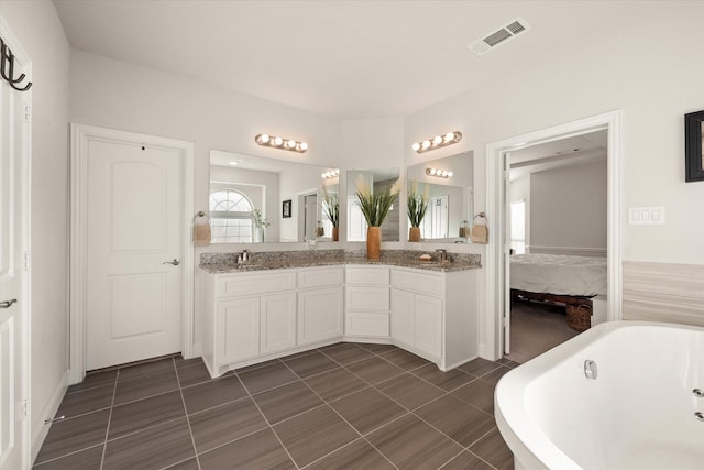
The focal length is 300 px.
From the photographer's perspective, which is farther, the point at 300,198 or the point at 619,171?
the point at 300,198

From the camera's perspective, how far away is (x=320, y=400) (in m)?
2.14

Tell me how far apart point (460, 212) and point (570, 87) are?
1.36m

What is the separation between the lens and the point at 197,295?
2.85 m

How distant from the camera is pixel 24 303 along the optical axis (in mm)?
1452

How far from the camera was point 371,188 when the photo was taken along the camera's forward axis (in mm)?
3697

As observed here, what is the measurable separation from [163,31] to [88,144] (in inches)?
43.6

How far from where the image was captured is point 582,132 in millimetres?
2275

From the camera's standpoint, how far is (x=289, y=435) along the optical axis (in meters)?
1.77

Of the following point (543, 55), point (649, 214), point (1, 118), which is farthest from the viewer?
point (543, 55)

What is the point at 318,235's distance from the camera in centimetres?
365

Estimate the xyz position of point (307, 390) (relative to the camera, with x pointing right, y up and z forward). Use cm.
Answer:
(-33, -117, 228)

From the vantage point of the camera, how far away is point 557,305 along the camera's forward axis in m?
4.38

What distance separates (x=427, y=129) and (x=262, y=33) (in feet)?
6.47

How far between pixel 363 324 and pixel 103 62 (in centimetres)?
328

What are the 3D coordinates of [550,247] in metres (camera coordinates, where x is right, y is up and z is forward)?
(4.10, -0.25, 6.26)

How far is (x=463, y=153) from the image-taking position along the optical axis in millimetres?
3096

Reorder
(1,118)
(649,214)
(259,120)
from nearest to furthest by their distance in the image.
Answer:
(1,118) < (649,214) < (259,120)

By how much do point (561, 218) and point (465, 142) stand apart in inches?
174

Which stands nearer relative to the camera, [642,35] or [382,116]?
[642,35]

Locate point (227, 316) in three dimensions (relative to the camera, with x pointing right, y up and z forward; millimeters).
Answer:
(-1042, -680, 2531)

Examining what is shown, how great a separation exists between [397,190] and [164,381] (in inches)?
113

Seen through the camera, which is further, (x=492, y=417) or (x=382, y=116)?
(x=382, y=116)
